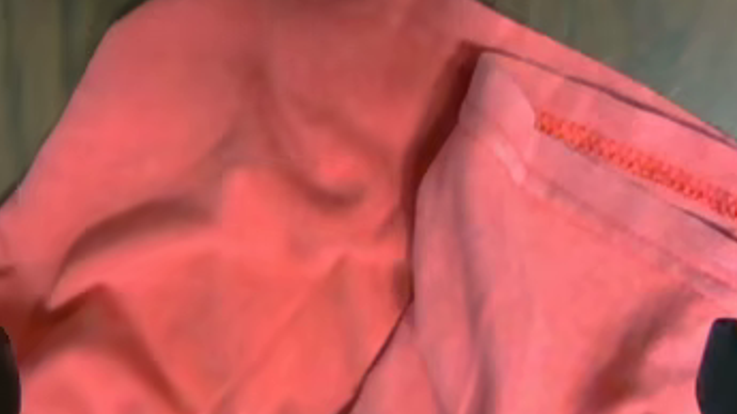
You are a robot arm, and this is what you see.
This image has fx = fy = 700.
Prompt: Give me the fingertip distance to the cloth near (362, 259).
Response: 12.6 centimeters

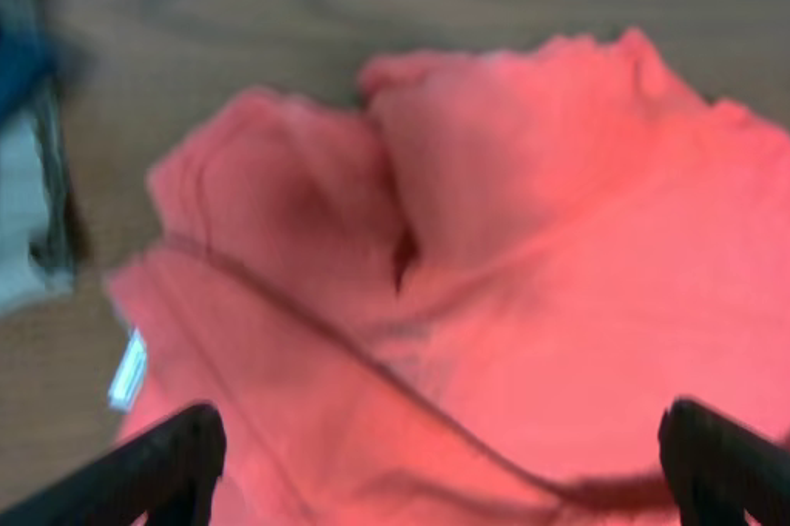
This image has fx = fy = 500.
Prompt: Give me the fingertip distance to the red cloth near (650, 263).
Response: 22.5 centimeters

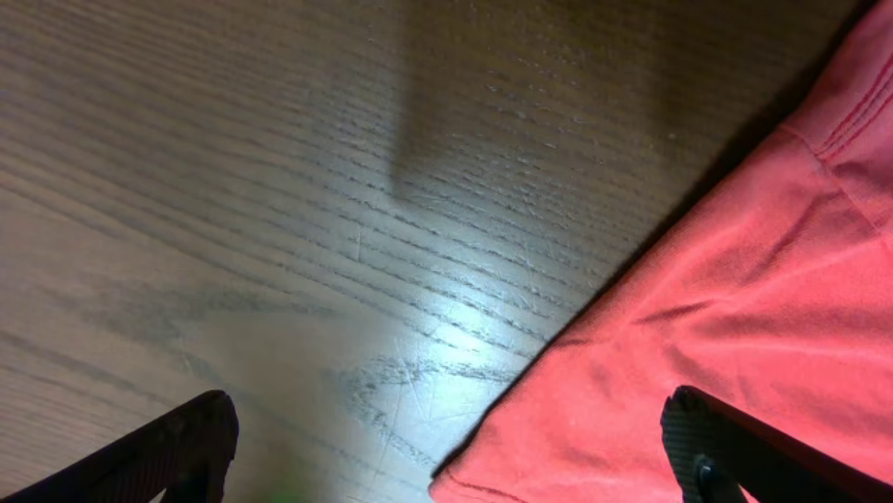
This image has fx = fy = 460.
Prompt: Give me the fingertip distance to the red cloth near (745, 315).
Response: 11.9 centimeters

